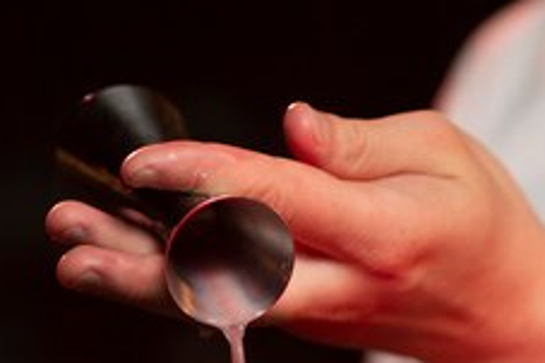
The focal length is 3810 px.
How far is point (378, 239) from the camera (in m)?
1.25
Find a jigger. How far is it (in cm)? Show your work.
Pixel: (186, 224)
Edge pixels: (78, 104), (270, 306)
Size in the image = √((270 - 78)² + (306 - 104)²) = 279 px
Actual size ≈ 8.6 cm
Distance = focal length × actual size / size in the image = 3810 × 8.6 / 279 = 117.4 cm
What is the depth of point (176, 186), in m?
1.17
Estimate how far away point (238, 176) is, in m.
1.17
